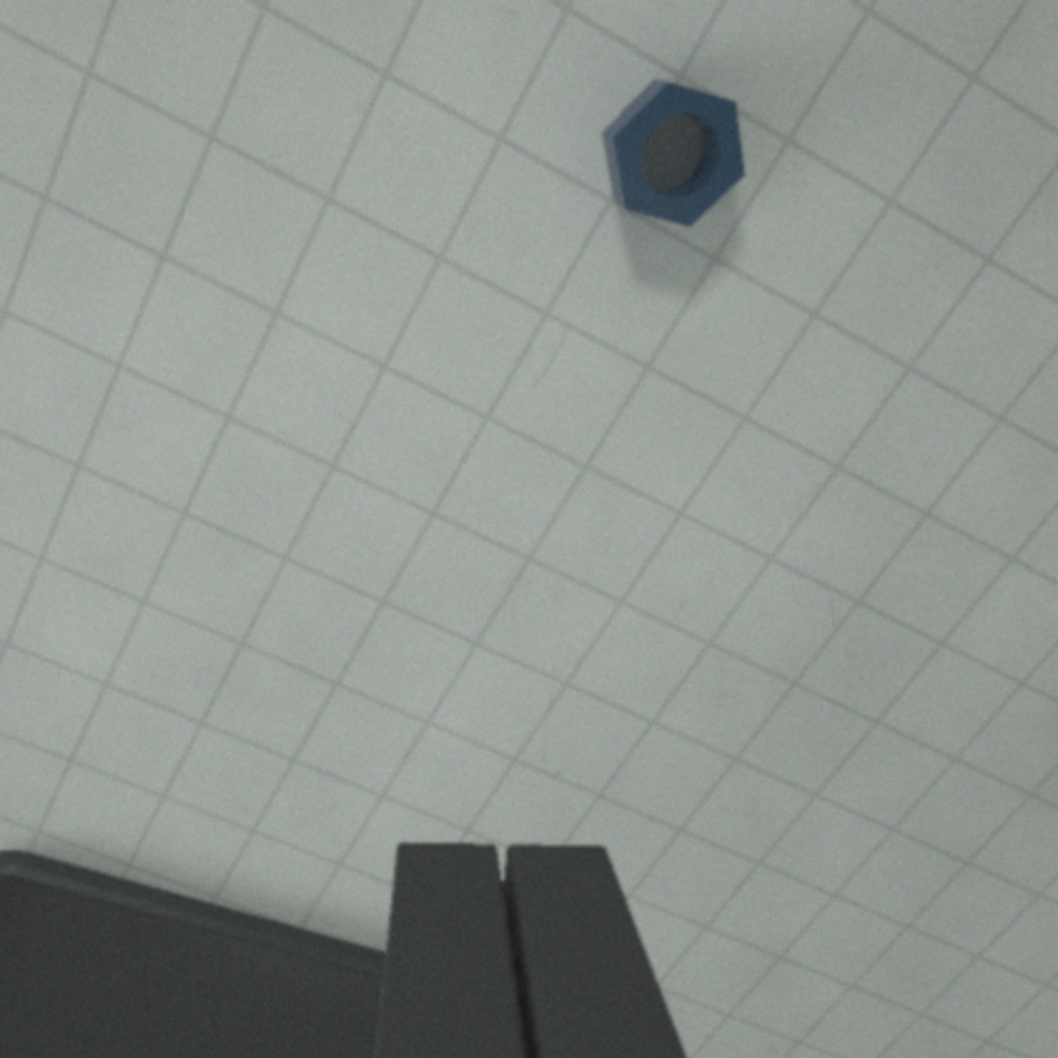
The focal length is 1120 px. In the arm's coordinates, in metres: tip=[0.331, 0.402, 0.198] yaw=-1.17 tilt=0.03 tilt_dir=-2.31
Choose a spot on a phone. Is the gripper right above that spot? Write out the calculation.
Phone: at (159, 1014)
Going straight down, the gripper lands at: (426, 441)
Offset right in the image ≈ -0.057 m
Offset up in the image ≈ -0.138 m
Image right, in the arm's axes = (cos(yaw), sin(yaw)) = (cos(-1.17), sin(-1.17)) = (0.390, -0.921)
Image up, in the arm's axes = (-sin(yaw), cos(yaw)) = (0.921, 0.390)
Move = offset right × image right + offset up × image up = -0.057 × (0.390, -0.921) + (-0.138) × (0.921, 0.390) = (-0.149, -0.001) m
Goal = tip + move = (0.331, 0.402) + (-0.149, -0.001) = (0.182, 0.401) m
Length of the move = √((-0.149)² + (-0.001)²) = 0.149 m
Lined up (within 0.02 m)? 0.149 ≥ 0.02, so no
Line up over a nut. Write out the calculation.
Nut: at (708, 171)
Going straight down, the gripper lands at: (426, 441)
Offset right in the image ≈ 0.043 m
Offset up in the image ≈ 0.048 m
Image right, in the arm's axes = (cos(yaw), sin(yaw)) = (cos(-1.17), sin(-1.17)) = (0.390, -0.921)
Image up, in the arm's axes = (-sin(yaw), cos(yaw)) = (0.921, 0.390)
Move = offset right × image right + offset up × image up = 0.043 × (0.390, -0.921) + 0.048 × (0.921, 0.390) = (0.061, -0.021) m
Goal = tip + move = (0.331, 0.402) + (0.061, -0.021) = (0.392, 0.381) m
Length of the move = √(0.061² + (-0.021)²) = 0.065 m
Lined up already (within 0.02 m)? 0.065 ≥ 0.02, so no
